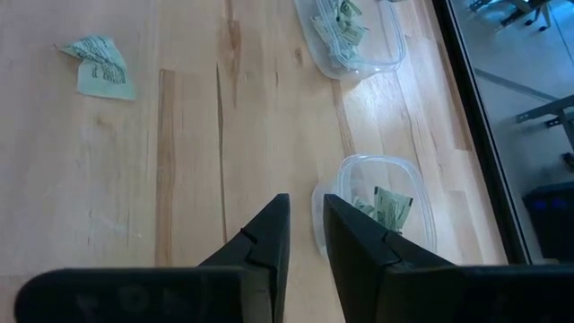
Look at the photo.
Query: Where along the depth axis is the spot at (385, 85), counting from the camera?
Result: 13.4 in
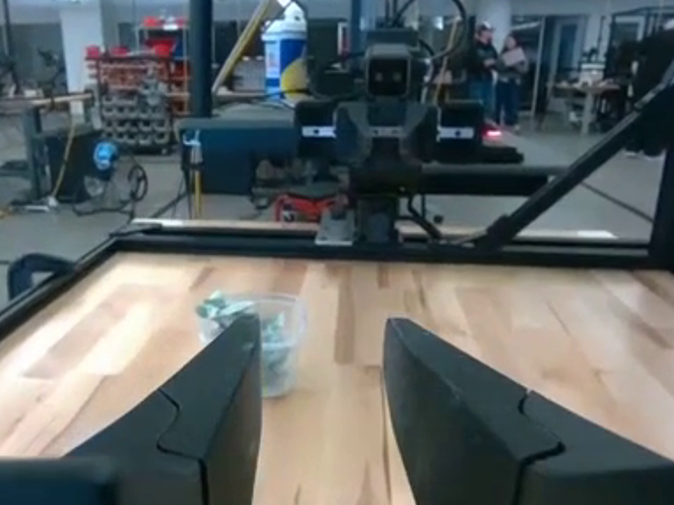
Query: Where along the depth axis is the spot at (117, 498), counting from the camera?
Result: 1.3 in
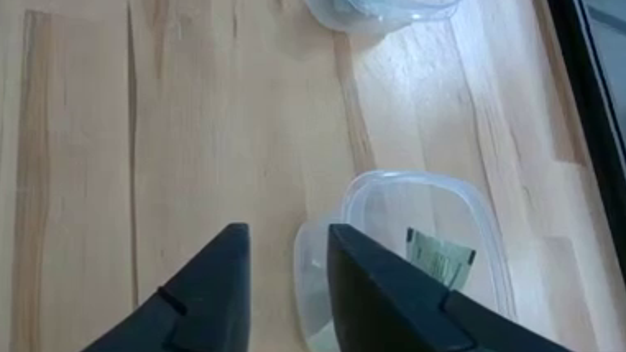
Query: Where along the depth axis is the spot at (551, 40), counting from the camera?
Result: 17.7 in
